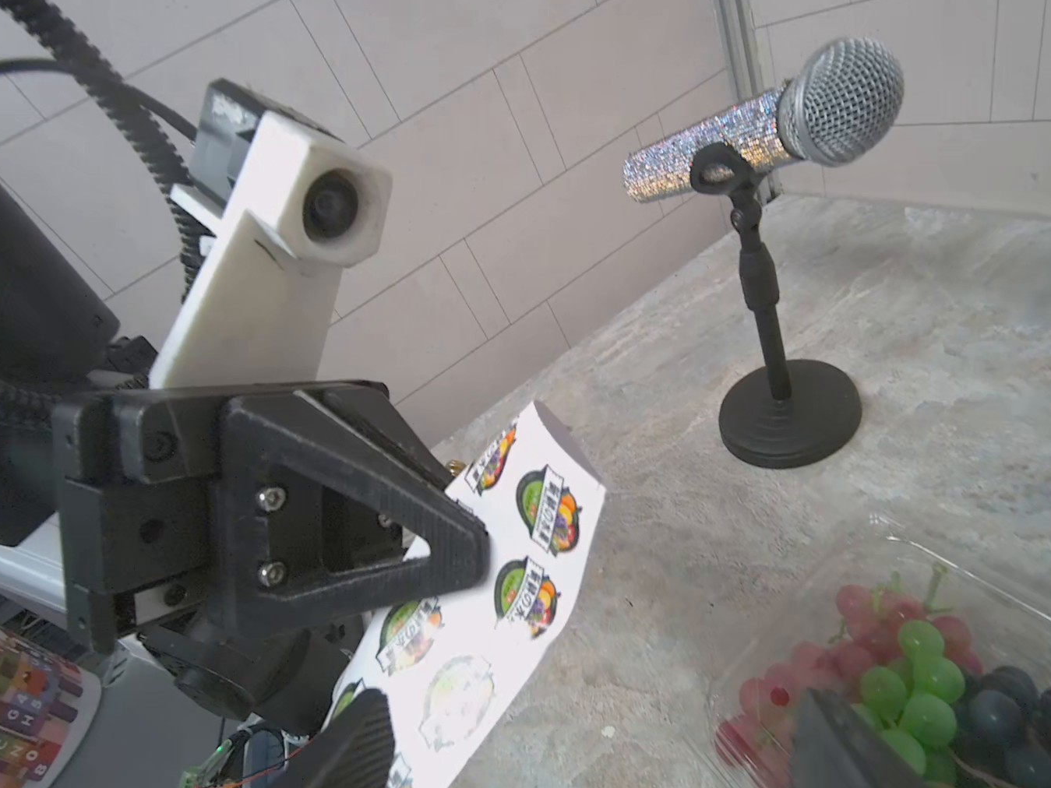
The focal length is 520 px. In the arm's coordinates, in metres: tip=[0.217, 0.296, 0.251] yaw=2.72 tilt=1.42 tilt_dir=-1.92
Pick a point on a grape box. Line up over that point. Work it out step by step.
Grape box: at (999, 725)
Spot straight below the gripper: below the picture
Offset right in the picture ≈ 0.103 m
Offset up in the picture ≈ 0.055 m
Picture right, in the arm's axes = (cos(yaw), sin(yaw)) = (cos(2.72), sin(2.72)) = (-0.912, 0.409)
Picture up, in the arm's axes = (-sin(yaw), cos(yaw)) = (-0.409, -0.912)
Move = offset right * picture right + offset up * picture up = 0.103 * (-0.912, 0.409) + 0.055 * (-0.409, -0.912) = (-0.116, -0.008) m
Goal = tip + move = (0.217, 0.296) + (-0.116, -0.008) = (0.101, 0.288) m
Distance to move = sqrt((-0.116)^2 + (-0.008)^2) = 0.116 m
Lined up before the move (within 0.02 m)? 0.116 >= 0.02, so no
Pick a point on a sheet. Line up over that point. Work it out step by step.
Sheet: at (513, 587)
Spot straight below the gripper: below the picture
Offset right in the picture ≈ -0.026 m
Offset up in the picture ≈ 0.039 m
Picture right, in the arm's axes = (cos(yaw), sin(yaw)) = (cos(2.72), sin(2.72)) = (-0.912, 0.409)
Picture up, in the arm's axes = (-sin(yaw), cos(yaw)) = (-0.409, -0.912)
Move = offset right * picture right + offset up * picture up = -0.026 * (-0.912, 0.409) + 0.039 * (-0.409, -0.912) = (0.008, -0.046) m
Goal = tip + move = (0.217, 0.296) + (0.008, -0.046) = (0.225, 0.250) m
Distance to move = sqrt(0.008^2 + (-0.046)^2) = 0.047 m
Lined up before the move (within 0.02 m)? 0.047 >= 0.02, so no
